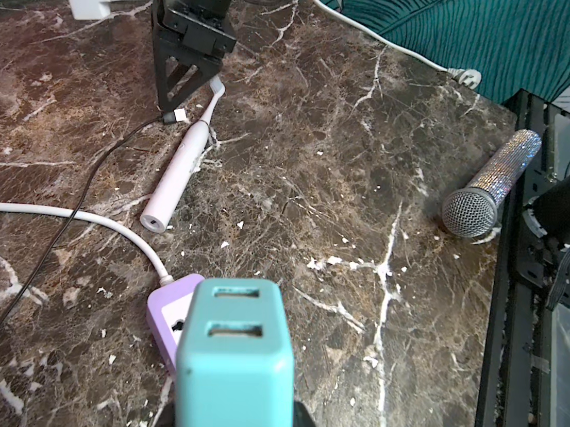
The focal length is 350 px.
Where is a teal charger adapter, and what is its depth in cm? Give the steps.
Position in the image: (233, 408)
Endpoints: (175, 405), (293, 406)
Size in the image = sqrt((293 - 175)^2 + (406 - 405)^2) = 118 px
Real size ≈ 2.5 cm
Depth = focal length * real size / size in the image = 350 * 2.5 / 118 = 7.4 cm
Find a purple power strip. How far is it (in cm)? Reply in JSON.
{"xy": [168, 303], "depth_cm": 26.0}
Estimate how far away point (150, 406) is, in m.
0.250
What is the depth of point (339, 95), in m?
0.499
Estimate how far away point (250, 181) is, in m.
0.380
